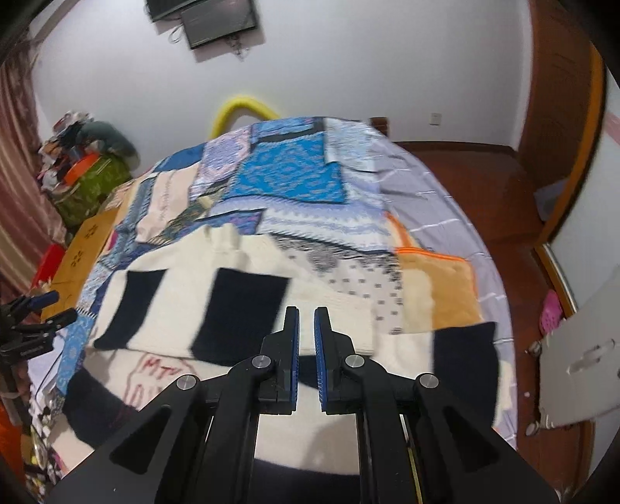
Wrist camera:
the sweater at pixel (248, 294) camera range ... 0.285 metres
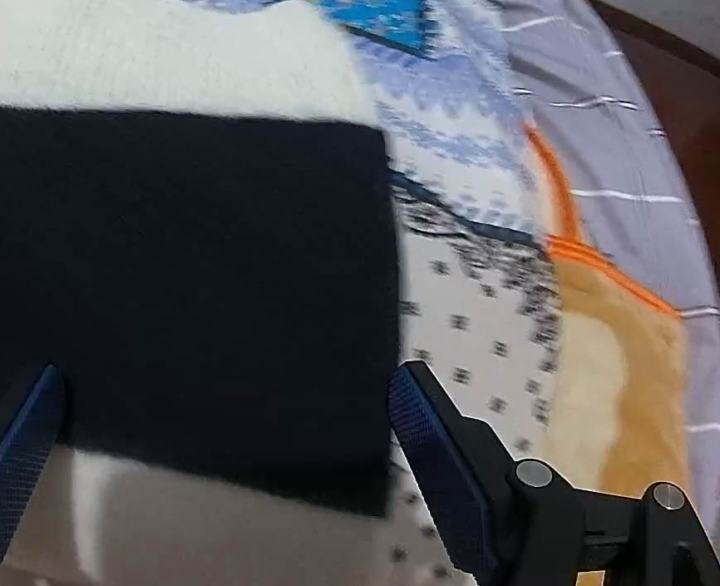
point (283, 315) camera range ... 0.126 metres
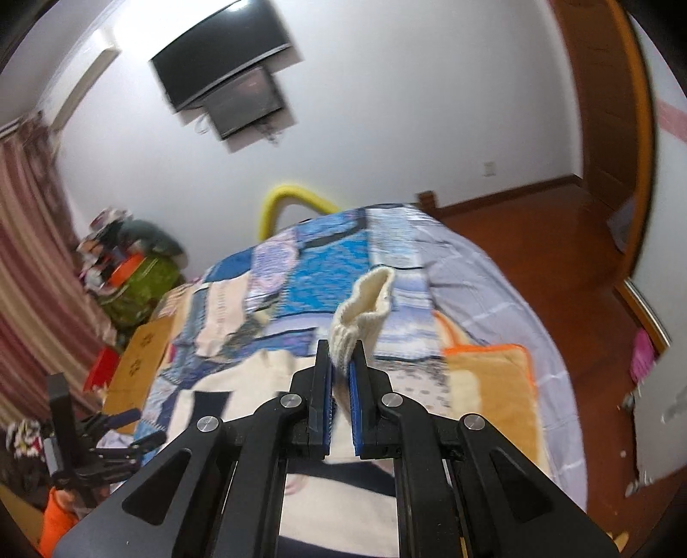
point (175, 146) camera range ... 1.232 metres
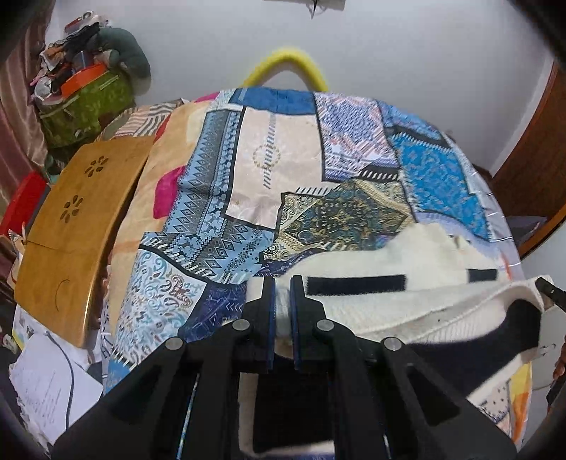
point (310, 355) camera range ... 0.065 metres
